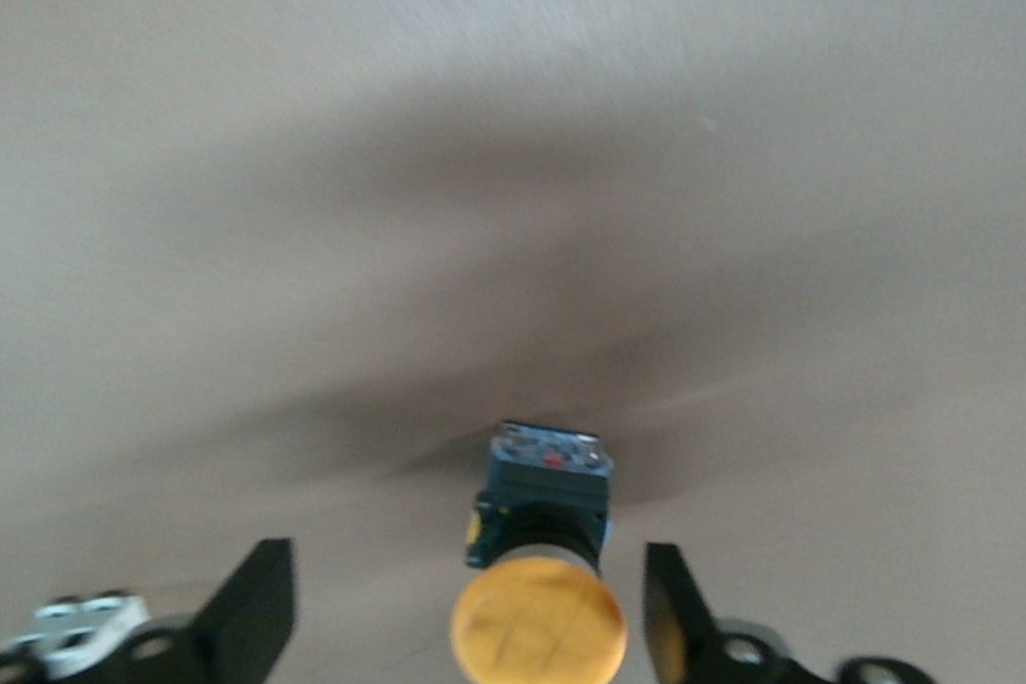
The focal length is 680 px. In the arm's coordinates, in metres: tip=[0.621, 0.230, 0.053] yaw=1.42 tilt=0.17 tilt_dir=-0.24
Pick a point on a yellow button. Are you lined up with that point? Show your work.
Yellow button: at (540, 623)
Going straight down, the gripper lands at: (475, 567)
Offset right in the picture ≈ 0.015 m
Offset up in the picture ≈ -0.001 m
Picture right, in the arm's axes = (cos(yaw), sin(yaw)) = (cos(1.42), sin(1.42)) = (0.150, 0.989)
Picture up, in the arm's axes = (-sin(yaw), cos(yaw)) = (-0.989, 0.150)
Move = offset right × picture right + offset up × picture up = 0.015 × (0.150, 0.989) + (-0.001) × (-0.989, 0.150) = (0.003, 0.015) m
Goal = tip + move = (0.621, 0.230) + (0.003, 0.015) = (0.624, 0.245) m
Length of the move = √(0.003² + 0.015²) = 0.015 m
Lined up (within 0.02 m)? 0.015 < 0.02, so yes
